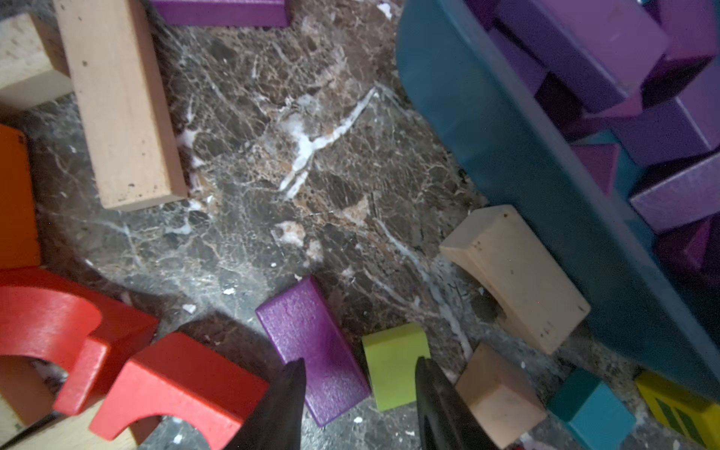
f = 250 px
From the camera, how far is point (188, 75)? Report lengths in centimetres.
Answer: 12.5cm
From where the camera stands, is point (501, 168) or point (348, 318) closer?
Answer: Point (501, 168)
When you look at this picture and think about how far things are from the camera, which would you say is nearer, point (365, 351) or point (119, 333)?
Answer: Point (119, 333)
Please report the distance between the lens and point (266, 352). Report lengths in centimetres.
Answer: 12.8cm
